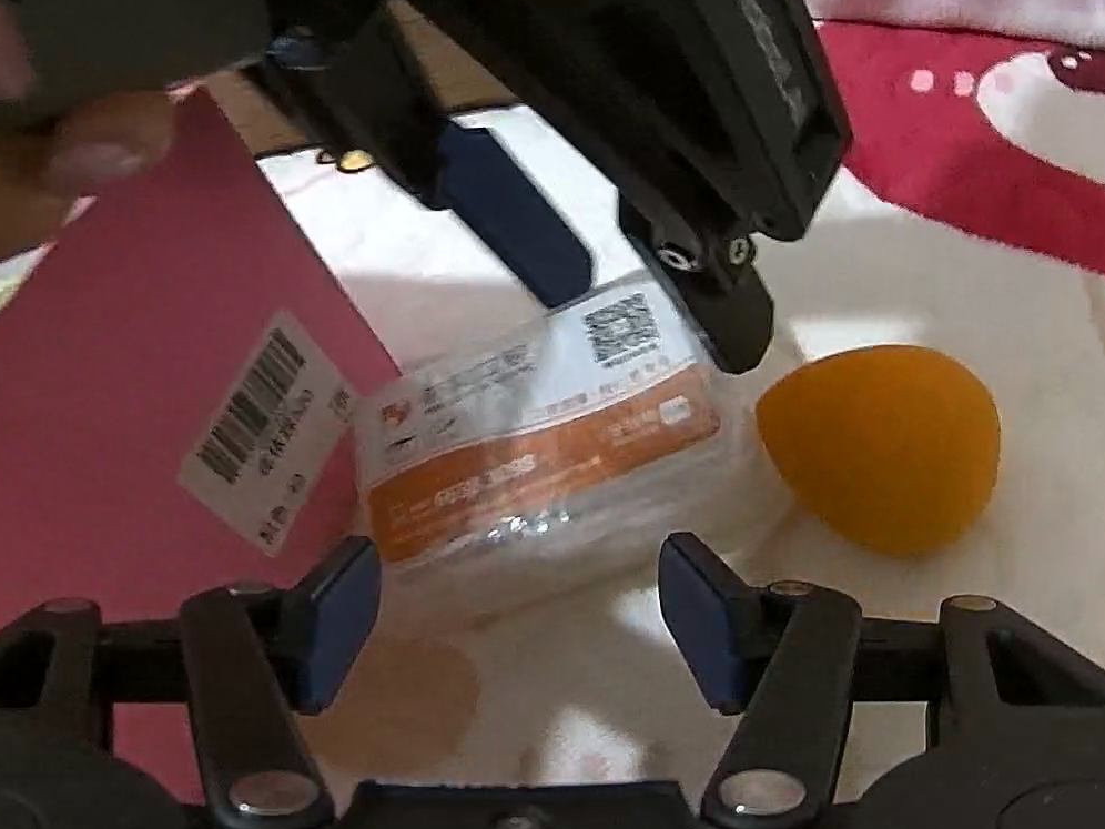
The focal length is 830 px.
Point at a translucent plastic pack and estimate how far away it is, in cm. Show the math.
Location: (539, 463)
Edge pixels: (363, 497), (751, 394)
Apparent span = sqrt((751 - 363)^2 + (497 - 394)^2) = 401 px
Physical span ≈ 8.8 cm
Depth = focal length * physical span / apparent span = 830 * 8.8 / 401 = 18.2 cm
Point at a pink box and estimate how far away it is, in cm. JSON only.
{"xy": [52, 473], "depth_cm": 13.9}
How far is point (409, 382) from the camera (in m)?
0.201
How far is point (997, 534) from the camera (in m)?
0.140
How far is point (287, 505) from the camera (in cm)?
19.3
